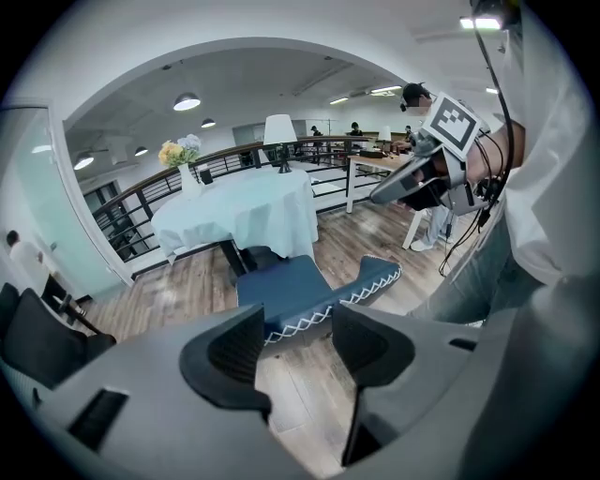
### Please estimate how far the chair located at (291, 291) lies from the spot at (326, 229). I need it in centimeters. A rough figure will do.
Close to 118 cm.

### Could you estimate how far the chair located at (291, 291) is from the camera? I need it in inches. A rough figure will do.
About 22 in.

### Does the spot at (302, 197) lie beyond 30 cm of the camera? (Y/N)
Y

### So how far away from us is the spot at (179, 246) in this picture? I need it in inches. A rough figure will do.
Estimated at 18 in.

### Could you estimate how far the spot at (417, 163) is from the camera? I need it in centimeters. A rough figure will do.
Its depth is about 15 cm.

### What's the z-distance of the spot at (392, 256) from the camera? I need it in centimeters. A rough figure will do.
About 118 cm.

